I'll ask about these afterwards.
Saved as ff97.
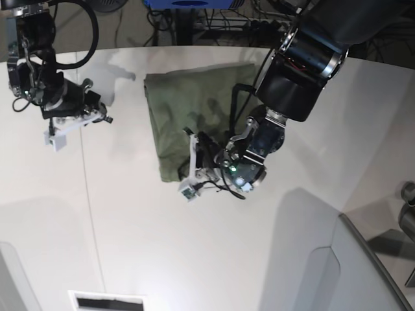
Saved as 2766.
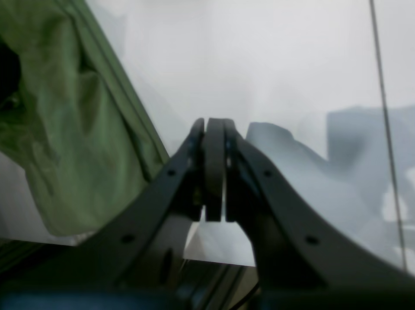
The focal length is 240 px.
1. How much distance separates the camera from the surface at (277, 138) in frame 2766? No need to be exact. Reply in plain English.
The camera is 0.15 metres from the surface at (277, 138) in frame 2766.
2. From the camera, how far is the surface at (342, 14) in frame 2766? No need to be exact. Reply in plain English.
Maybe 0.12 metres.
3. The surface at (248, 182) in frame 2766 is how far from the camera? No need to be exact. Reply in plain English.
Its depth is about 0.08 metres.
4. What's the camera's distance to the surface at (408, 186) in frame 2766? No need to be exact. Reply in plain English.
Roughly 0.13 metres from the viewpoint.
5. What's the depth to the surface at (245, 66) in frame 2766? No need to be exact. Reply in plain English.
0.15 metres.
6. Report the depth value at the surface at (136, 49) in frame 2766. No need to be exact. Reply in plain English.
About 0.18 metres.
